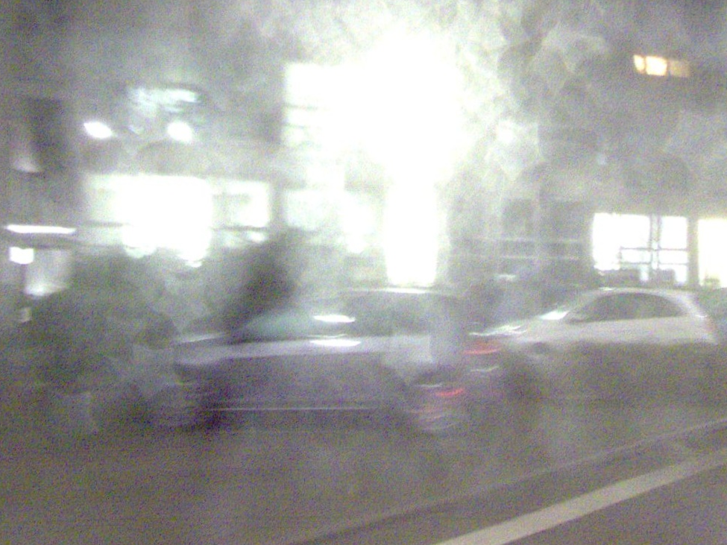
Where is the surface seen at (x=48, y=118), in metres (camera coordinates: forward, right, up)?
(25.90, -11.30, 5.32)

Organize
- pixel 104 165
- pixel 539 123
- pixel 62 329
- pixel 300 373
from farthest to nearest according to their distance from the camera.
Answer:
1. pixel 539 123
2. pixel 104 165
3. pixel 62 329
4. pixel 300 373

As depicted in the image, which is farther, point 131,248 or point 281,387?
point 131,248

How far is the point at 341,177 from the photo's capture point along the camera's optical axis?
22565 mm

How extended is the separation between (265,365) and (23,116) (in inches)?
680

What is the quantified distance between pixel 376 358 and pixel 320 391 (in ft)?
2.10

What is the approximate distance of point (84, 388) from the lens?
10.1 meters

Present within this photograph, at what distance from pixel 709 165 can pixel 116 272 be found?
27.2 meters

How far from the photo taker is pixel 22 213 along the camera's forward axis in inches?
751

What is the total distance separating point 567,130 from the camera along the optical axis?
1004 inches

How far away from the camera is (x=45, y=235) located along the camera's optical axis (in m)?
18.0

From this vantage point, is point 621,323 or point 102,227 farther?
point 102,227

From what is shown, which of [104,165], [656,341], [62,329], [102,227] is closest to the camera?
[62,329]

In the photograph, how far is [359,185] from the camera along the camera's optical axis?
22813 mm

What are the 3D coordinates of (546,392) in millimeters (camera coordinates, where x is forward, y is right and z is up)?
(9789, 2365, -1506)

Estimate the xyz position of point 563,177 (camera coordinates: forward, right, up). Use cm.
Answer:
(2485, 653, 300)

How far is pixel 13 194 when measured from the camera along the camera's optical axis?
1851 centimetres

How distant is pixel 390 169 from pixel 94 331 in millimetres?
13595

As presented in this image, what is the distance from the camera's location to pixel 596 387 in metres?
9.97

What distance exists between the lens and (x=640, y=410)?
910 centimetres

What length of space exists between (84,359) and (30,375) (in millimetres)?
1091

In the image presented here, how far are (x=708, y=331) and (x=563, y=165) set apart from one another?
13.4m
